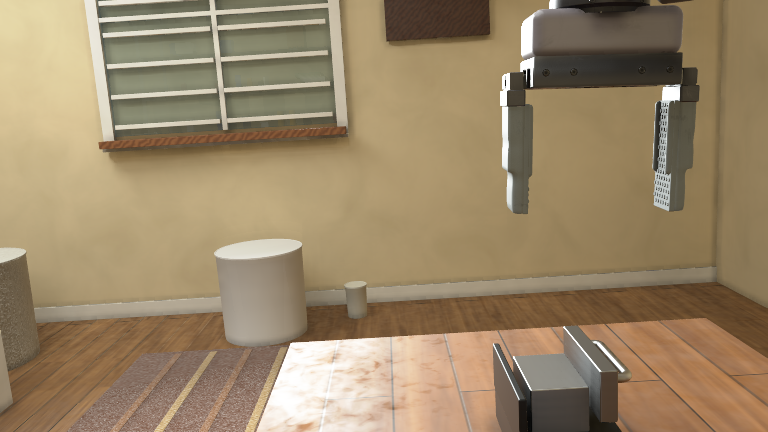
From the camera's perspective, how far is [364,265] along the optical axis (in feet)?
12.04

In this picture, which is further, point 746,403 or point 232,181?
point 232,181

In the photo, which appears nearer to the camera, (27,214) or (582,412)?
(582,412)

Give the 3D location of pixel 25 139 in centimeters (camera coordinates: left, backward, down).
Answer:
(200.8, -354.4, -42.8)

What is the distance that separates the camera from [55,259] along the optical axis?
12.012 feet

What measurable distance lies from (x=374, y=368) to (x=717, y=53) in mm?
3321

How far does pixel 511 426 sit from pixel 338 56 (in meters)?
3.00

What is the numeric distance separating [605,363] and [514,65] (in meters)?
3.05

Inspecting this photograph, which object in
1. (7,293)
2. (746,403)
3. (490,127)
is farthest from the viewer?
(490,127)

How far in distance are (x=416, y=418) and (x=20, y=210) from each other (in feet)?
11.63

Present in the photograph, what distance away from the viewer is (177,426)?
233.7cm

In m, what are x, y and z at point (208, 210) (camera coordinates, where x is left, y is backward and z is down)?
(1.002, -3.613, -0.031)

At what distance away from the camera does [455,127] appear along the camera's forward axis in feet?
11.60

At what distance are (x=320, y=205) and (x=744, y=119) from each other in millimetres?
2301

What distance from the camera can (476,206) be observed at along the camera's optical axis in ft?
11.85

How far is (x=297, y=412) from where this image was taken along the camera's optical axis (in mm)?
818

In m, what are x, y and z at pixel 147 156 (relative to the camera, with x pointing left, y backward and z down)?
(1.331, -3.560, -0.335)

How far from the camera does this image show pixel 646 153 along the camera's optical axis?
3.56 metres

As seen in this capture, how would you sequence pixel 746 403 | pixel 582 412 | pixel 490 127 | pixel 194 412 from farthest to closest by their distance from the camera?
pixel 490 127, pixel 194 412, pixel 746 403, pixel 582 412

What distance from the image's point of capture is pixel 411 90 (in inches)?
137.80

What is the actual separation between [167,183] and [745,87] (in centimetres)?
314.4

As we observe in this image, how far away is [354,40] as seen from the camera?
3454 millimetres

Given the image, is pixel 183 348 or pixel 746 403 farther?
pixel 183 348
